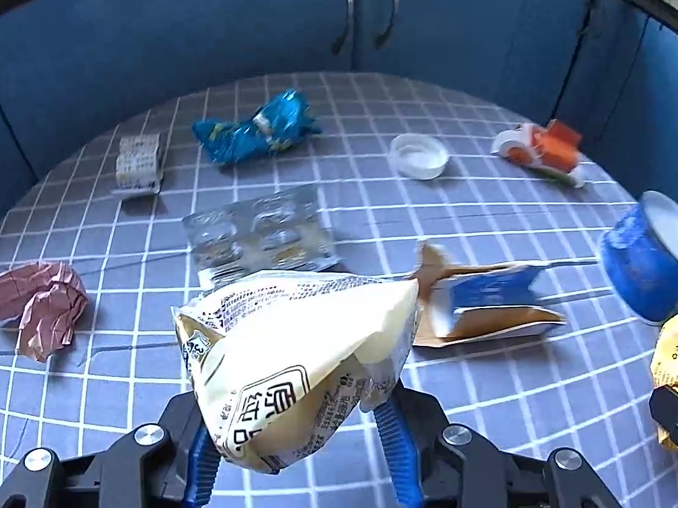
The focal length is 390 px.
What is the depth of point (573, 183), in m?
0.243
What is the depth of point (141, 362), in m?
0.170
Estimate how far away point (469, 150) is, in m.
0.264
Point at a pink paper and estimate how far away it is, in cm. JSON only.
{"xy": [47, 295], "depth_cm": 16.5}
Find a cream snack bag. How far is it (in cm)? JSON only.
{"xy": [281, 351], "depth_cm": 8.5}
